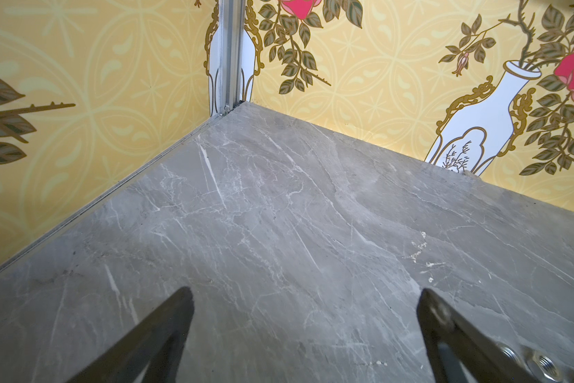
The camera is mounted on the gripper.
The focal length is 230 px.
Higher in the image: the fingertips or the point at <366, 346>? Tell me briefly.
In the image, the fingertips appear higher than the point at <366, 346>.

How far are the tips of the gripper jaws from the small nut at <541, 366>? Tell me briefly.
About 0.274 meters.

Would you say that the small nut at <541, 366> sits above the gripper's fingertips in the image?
No.

